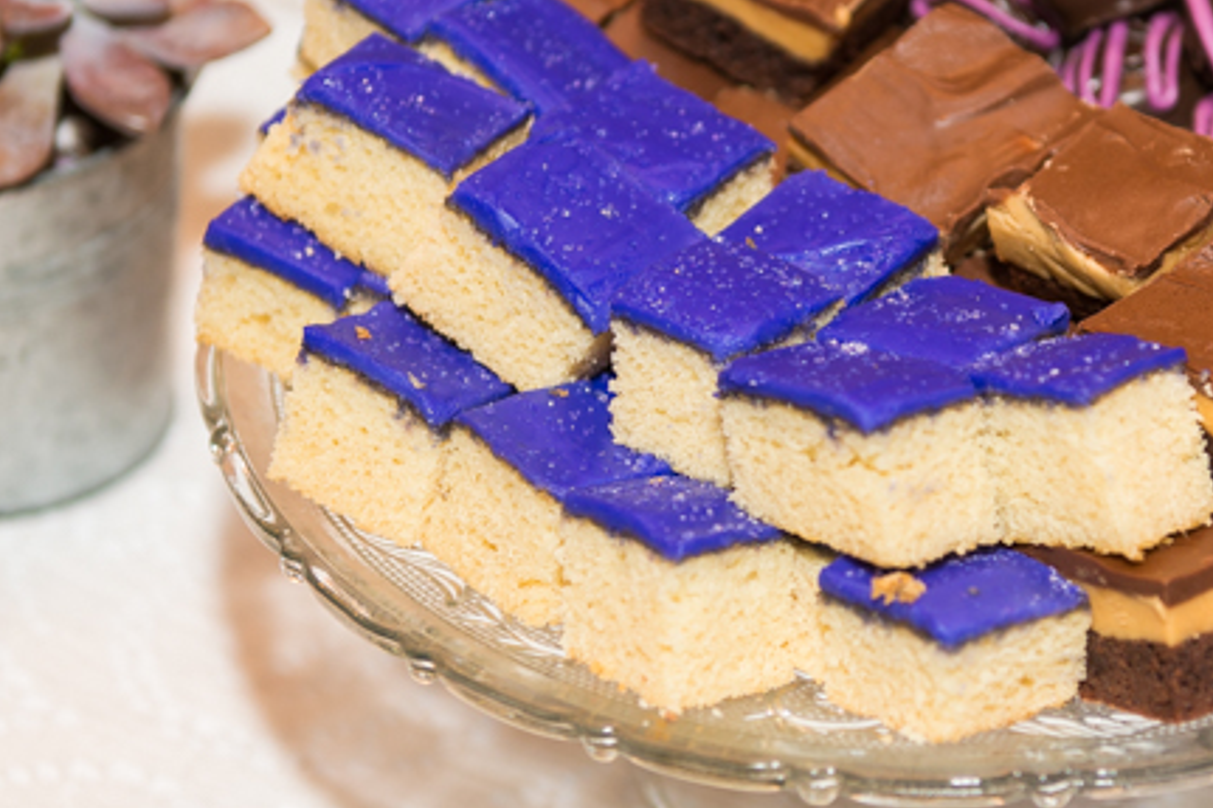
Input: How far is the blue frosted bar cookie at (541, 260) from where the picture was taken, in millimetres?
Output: 703 mm, roughly.
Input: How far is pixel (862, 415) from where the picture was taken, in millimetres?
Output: 654 mm, roughly.
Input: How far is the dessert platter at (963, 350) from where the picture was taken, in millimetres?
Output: 678 mm, roughly.
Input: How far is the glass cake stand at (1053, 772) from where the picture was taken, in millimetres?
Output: 659 mm, roughly.
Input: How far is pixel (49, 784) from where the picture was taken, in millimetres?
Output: 803 mm, roughly.
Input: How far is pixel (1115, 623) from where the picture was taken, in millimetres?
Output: 670 mm, roughly.
